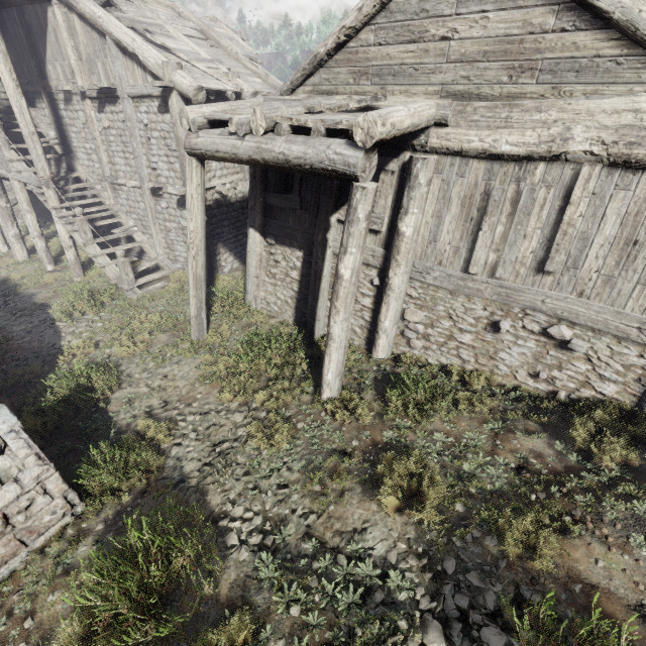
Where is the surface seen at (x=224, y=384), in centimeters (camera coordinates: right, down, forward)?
(-235, 146, 772)

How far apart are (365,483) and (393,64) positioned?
754 cm

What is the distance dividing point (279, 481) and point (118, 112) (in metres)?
13.4

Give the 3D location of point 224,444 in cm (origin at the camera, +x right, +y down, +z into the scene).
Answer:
(-189, 234, 620)

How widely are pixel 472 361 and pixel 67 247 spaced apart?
1501cm

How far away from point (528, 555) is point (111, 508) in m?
6.05

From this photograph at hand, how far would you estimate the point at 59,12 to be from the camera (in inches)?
416

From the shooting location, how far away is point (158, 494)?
5355mm

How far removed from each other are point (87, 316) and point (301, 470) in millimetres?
9884

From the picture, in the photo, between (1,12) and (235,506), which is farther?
(1,12)

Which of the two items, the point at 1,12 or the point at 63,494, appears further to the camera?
the point at 1,12

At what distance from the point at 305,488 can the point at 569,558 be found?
133 inches

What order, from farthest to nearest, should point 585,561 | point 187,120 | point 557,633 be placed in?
point 187,120, point 585,561, point 557,633

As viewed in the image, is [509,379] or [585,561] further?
[509,379]

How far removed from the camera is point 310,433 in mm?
6188

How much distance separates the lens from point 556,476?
15.6ft

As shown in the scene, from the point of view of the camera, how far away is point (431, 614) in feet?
11.4

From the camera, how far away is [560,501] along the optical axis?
4.38 m

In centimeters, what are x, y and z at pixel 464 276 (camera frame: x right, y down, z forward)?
(285, -94, 649)

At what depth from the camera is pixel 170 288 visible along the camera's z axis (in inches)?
480

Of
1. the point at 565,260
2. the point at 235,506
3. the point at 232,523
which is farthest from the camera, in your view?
the point at 565,260

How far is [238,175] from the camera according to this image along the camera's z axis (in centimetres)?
1260

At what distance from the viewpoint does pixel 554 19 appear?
15.2 feet
